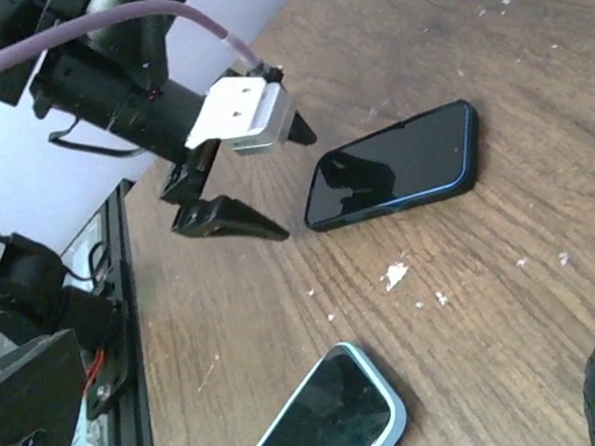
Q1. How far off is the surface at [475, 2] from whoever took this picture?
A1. About 42.1 cm.

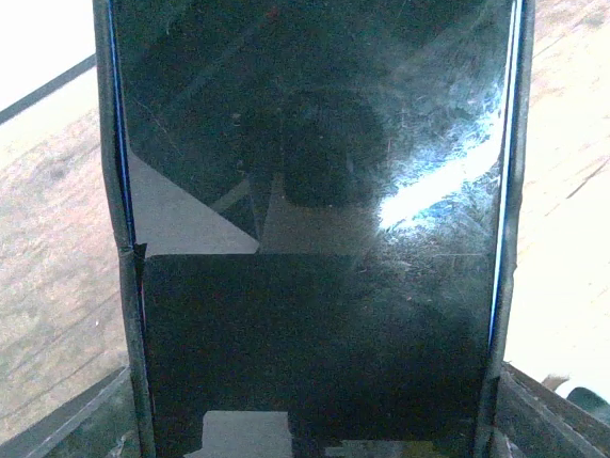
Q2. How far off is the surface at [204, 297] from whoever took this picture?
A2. About 8.0 cm.

